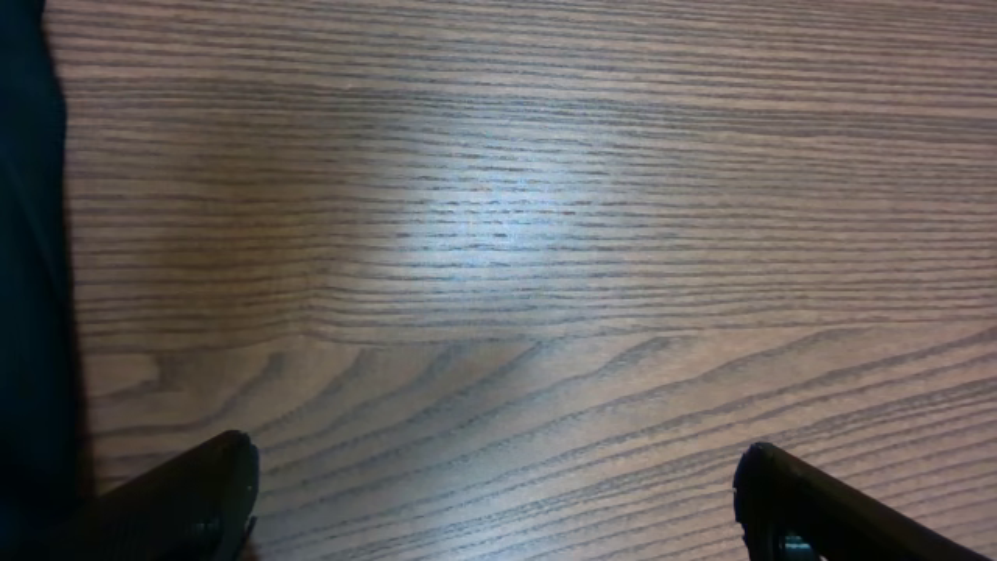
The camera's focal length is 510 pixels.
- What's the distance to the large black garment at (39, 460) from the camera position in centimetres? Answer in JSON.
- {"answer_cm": 14.8}
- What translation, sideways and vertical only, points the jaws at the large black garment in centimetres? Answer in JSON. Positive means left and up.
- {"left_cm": 13.5, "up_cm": -4.0}
